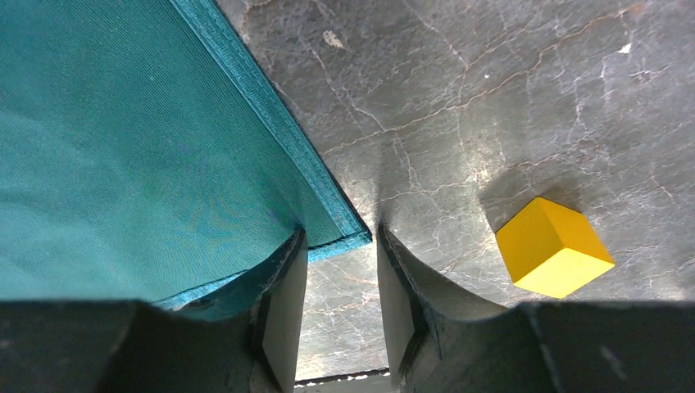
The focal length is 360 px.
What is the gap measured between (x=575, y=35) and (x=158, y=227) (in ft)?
0.522

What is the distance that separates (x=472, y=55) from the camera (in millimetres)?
98

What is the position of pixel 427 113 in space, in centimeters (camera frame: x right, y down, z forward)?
(2.5, -2.6, 11.1)

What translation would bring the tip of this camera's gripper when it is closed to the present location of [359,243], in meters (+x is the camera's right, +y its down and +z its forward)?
(0.008, 0.003, 0.005)

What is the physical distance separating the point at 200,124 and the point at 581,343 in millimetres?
111

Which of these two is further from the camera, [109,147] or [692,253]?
[692,253]

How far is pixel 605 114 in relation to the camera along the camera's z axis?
0.110 m

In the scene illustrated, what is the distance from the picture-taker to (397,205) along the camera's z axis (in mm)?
138

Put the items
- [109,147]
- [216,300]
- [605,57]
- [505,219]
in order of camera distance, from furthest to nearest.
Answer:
[505,219] → [109,147] → [605,57] → [216,300]

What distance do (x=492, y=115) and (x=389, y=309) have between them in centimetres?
7.0

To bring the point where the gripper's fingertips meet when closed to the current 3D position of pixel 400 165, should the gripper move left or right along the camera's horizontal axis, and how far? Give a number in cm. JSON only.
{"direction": "right", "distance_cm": 2.1}

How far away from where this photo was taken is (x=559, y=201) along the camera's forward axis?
13.7 cm

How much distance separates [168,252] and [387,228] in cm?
9.8

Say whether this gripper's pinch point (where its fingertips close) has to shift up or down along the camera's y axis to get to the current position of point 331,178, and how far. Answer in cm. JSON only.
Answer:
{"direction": "up", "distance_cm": 2.4}

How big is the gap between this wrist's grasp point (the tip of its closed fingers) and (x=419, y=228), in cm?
3.3

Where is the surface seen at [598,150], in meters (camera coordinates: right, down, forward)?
(0.086, -0.016, 0.120)

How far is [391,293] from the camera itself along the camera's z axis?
11.0 cm

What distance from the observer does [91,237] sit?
151 millimetres

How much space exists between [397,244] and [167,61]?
3.58 inches

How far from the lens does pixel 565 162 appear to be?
0.406 feet

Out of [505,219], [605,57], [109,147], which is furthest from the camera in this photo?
[505,219]

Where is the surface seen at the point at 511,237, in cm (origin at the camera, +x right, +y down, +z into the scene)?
(6.6, 1.6, 14.0)

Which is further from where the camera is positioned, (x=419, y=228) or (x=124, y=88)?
(x=419, y=228)

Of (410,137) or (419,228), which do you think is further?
(419,228)

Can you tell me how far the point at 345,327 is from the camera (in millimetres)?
210

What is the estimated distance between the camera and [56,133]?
0.378 feet

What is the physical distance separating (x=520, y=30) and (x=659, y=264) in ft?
0.479
